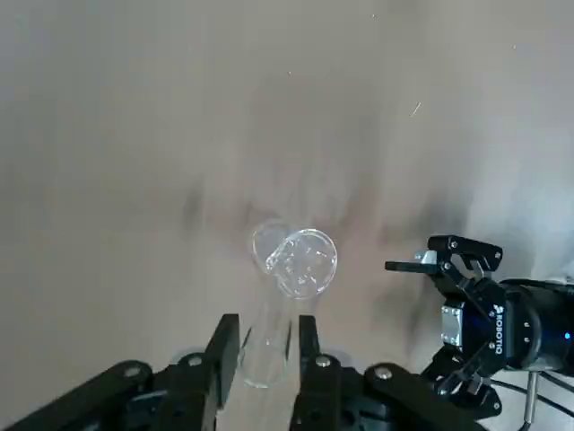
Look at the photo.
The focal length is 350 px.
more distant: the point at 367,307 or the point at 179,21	point at 367,307
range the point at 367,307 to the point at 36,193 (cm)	29
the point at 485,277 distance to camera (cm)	28
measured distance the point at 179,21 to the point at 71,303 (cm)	21
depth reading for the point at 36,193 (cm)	22
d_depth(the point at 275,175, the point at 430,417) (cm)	20
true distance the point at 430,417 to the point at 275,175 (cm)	22
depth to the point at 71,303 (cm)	24
